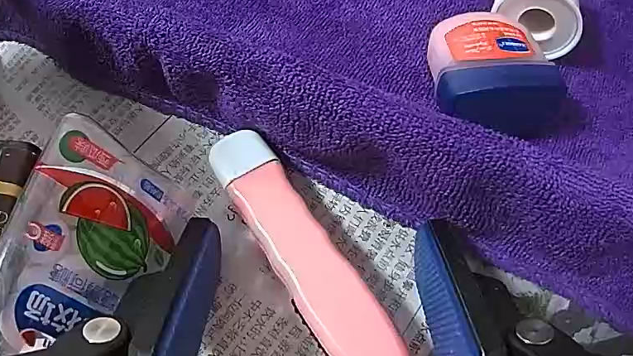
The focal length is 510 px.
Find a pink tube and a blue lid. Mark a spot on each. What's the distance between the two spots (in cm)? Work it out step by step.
Pink tube: at (351, 324), depth ≈ 10.0 cm
Blue lid: at (516, 97), depth ≈ 12.5 cm
Difference in the image plane ≈ 6.6 cm
Depth difference = 12.5 − 10.0 = 2.5 cm
Total distance = √(difference in the image plane² + depth difference²) = √(6.6² + 2.5²) = 7.1 cm
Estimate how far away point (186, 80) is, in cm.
12.7
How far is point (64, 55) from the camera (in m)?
0.15
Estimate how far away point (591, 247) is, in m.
0.09
